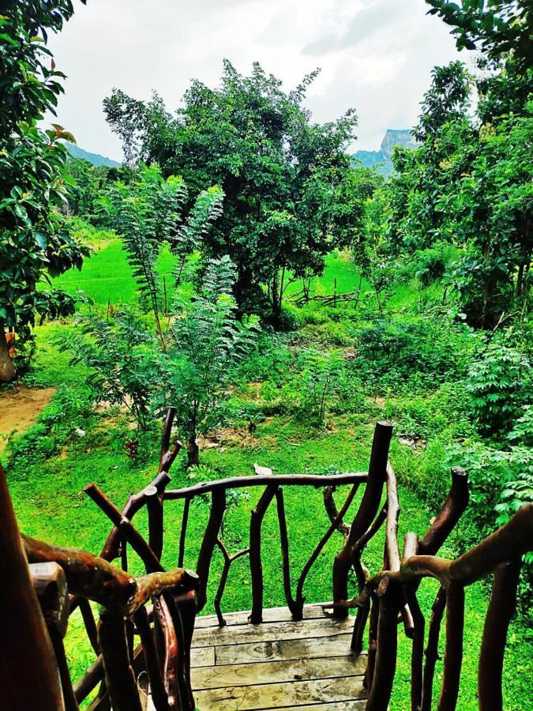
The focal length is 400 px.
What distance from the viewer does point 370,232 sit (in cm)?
839

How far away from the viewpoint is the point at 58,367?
22.0 ft

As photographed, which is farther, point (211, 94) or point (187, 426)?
point (211, 94)

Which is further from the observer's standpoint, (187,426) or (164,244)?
(164,244)

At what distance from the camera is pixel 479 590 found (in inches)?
107

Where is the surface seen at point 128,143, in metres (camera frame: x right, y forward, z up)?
(-2.34, 6.68, 3.59)

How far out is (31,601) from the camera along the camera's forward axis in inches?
11.9

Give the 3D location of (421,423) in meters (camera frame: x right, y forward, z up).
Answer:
(1.89, 4.83, -0.84)

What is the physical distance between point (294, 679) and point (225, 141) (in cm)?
665

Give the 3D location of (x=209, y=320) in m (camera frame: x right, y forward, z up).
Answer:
(-0.51, 3.54, 0.31)

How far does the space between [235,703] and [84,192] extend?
1695cm

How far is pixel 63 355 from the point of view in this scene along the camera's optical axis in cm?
728

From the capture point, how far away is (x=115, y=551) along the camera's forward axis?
111cm

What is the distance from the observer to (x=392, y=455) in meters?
4.25

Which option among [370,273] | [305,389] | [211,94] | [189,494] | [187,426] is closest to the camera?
[189,494]

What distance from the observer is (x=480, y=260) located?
15.6ft

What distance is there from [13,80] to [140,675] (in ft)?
11.9

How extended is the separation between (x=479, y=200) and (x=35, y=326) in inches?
344

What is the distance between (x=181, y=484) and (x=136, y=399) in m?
1.12

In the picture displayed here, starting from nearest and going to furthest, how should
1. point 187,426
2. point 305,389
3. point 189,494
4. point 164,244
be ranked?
point 189,494
point 187,426
point 164,244
point 305,389

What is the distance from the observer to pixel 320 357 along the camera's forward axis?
18.2ft

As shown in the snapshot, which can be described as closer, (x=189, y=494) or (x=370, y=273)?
(x=189, y=494)

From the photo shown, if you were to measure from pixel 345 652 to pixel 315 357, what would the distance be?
4.07 meters
